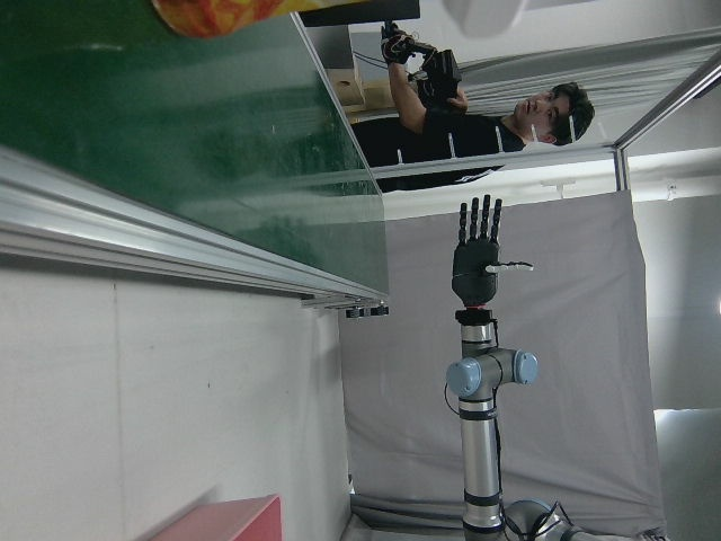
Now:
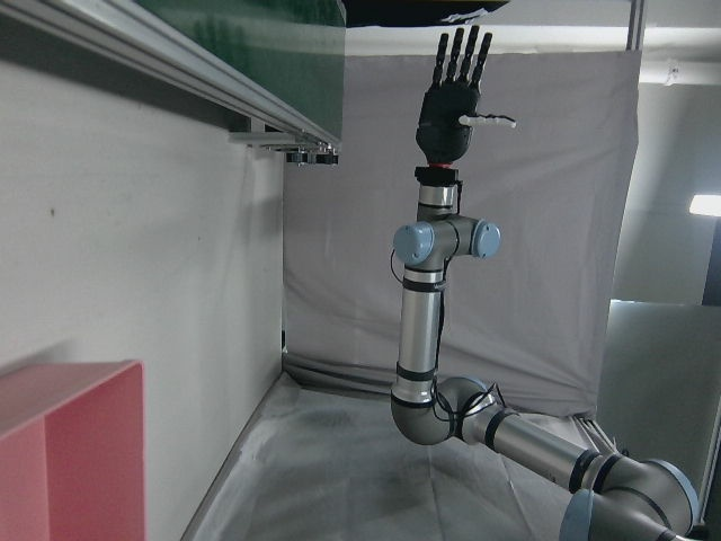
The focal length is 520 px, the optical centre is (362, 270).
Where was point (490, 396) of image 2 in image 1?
[555, 515]
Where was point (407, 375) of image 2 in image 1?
[475, 501]
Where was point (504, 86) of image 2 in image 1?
[518, 232]
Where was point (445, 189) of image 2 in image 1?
[483, 327]
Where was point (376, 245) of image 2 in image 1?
[427, 380]
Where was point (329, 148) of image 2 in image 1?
[381, 303]
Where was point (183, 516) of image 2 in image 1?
out of view
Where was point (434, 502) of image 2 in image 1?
out of view
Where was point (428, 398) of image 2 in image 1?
[498, 522]
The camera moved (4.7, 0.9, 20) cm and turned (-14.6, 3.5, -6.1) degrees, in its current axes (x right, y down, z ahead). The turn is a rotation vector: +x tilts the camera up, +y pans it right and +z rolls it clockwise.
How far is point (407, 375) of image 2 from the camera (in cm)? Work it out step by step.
In image 1: (475, 501)
Lens distortion: small
With the camera's turn undone = (475, 501) rotated by (14.6, -3.5, 6.1) degrees = (419, 362)
Parallax in y = 362 - 375 = -13 px
Pixels from centre = 362 - 270 = 92 px
Depth = (focal length * move down - pixels from centre * move ahead) / parallax = (520 * 0.9 - 92 * 20) / (-13) = (468 - 1840) / (-13) = -1372 / (-13) = 105.5 cm
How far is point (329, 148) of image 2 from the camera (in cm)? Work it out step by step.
In image 1: (381, 303)
Lens distortion: small
With the camera's turn undone = (381, 303) rotated by (14.6, -3.5, 6.1) degrees = (353, 170)
Parallax in x = 353 - 329 = 24 px
Pixels from centre = 353 - 362 = -9 px
Depth = (focal length * move right - pixels from centre * move ahead) / parallax = (520 * 4.7 - (-9) * 20) / 24 = (2444 - (-180)) / 24 = 2624 / 24 = 109.3 cm
